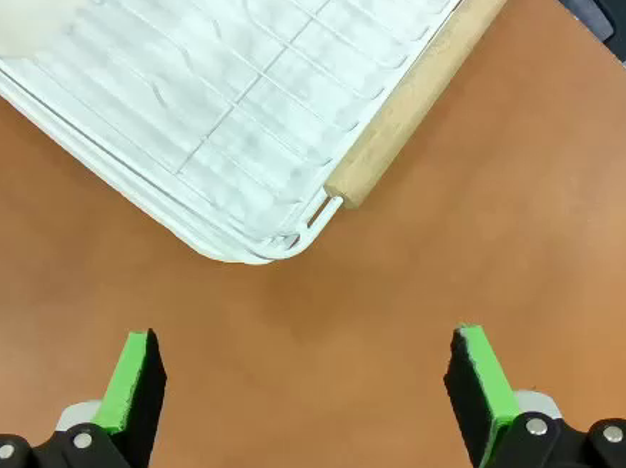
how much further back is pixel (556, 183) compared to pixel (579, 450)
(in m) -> 0.240 m
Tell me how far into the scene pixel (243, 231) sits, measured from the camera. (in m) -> 0.289 m
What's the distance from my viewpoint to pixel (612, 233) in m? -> 0.338 m
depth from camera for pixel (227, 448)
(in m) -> 0.281 m
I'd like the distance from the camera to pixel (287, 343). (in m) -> 0.294 m
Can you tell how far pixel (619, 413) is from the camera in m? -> 0.325 m
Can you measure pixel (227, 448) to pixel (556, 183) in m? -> 0.277 m
